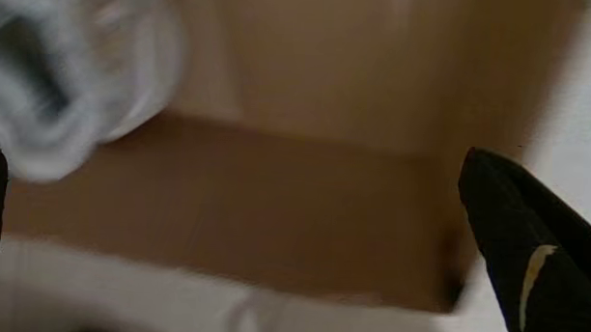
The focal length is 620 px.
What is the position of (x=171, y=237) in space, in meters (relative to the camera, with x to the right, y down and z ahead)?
(-0.056, 0.033, 0.276)

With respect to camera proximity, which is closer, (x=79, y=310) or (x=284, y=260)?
(x=284, y=260)

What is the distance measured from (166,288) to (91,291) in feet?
0.209

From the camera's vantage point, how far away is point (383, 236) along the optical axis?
293 mm

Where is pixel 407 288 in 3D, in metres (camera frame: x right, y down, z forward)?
(0.045, 0.051, 0.268)

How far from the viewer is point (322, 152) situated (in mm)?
340

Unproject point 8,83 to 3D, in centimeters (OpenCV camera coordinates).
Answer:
(-11.4, -3.3, 23.3)

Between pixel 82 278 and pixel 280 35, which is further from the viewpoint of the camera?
pixel 82 278

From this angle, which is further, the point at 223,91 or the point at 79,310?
the point at 79,310

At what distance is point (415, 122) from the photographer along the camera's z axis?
34.1 cm

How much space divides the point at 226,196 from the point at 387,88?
0.101 m

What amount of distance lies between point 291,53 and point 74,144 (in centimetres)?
12.9

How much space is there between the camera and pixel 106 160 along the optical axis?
1.021ft

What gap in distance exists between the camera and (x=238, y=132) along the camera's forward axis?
1.131ft

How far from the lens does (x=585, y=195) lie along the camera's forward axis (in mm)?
380

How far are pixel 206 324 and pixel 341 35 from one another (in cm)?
25.6

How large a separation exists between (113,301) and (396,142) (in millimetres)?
256

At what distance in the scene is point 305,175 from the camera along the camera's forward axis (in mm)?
324

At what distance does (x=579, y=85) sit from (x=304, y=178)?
146 mm

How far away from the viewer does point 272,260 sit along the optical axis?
27.3cm

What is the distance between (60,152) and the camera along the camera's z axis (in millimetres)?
246
